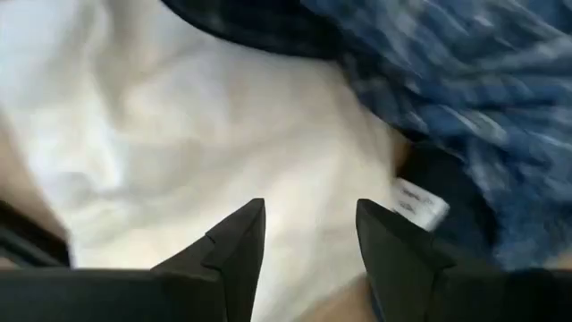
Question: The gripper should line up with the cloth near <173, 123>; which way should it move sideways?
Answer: left

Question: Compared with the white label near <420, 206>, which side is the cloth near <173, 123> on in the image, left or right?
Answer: left

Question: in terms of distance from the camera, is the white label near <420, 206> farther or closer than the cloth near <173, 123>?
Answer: farther

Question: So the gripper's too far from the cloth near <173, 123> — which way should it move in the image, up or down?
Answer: up

